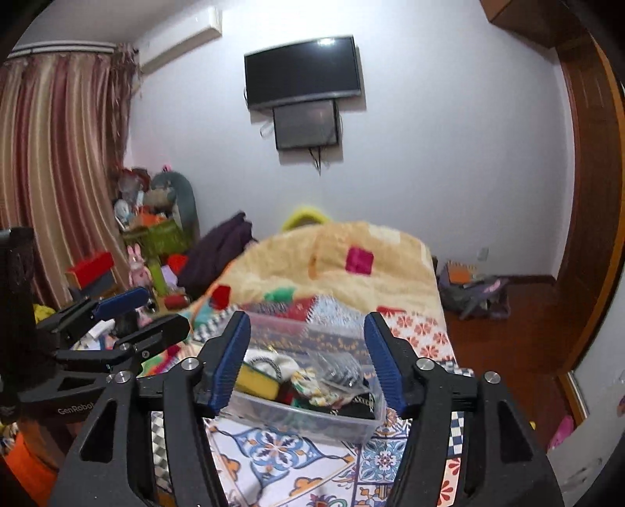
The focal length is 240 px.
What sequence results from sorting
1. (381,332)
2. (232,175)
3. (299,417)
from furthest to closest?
(232,175), (299,417), (381,332)

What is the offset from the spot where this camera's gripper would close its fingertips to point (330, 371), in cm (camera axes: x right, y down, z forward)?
(2.8, 9.8, 13.6)

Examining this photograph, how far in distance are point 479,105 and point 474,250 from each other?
1017mm

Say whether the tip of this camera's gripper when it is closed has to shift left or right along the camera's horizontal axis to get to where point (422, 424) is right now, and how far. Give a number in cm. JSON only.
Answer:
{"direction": "right", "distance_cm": 3.1}

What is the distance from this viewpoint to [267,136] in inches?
56.89

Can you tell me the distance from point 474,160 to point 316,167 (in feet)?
3.446

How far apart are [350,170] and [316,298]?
107.9cm

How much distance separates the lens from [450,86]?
1013mm

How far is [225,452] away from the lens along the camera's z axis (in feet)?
0.732

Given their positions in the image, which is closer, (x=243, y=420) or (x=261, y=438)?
(x=261, y=438)

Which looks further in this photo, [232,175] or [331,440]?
[232,175]

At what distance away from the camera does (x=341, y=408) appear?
0.238 m

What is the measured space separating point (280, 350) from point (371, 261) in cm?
45.2

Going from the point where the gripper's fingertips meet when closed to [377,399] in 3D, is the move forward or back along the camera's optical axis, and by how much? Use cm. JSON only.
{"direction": "forward", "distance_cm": 12.0}

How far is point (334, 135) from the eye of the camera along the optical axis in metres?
1.287

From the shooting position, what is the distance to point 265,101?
1.271m

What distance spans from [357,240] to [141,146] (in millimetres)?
2123

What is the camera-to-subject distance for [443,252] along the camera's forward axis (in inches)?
58.46

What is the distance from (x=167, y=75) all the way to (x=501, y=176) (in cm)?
267.8

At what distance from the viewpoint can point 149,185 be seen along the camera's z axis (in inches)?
66.54

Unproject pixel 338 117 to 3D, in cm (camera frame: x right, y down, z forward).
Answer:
(20.2, -85.6, 128.2)

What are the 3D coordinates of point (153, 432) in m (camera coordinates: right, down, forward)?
(-0.219, 0.251, 0.226)

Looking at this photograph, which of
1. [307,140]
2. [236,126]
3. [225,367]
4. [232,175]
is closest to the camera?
[225,367]

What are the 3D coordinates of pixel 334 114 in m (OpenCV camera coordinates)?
(0.170, -0.848, 1.232)

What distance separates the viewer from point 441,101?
108.1 cm

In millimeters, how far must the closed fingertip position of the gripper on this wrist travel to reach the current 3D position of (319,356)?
193
